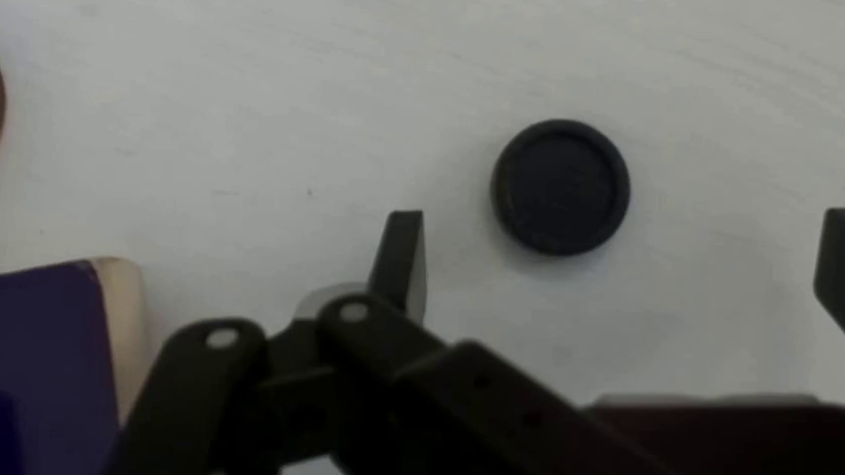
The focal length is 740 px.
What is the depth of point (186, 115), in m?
0.17
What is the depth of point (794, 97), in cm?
18.1
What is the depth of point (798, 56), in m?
0.18
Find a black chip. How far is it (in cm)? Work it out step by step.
Position in the image: (561, 187)
Edge pixels: (490, 188), (630, 188)
Apparent span = 630 − 490 = 140 px
Actual span ≈ 3.2 cm
Depth = focal length × actual span ÷ apparent span = 740 × 3.2 ÷ 140 = 16.9 cm
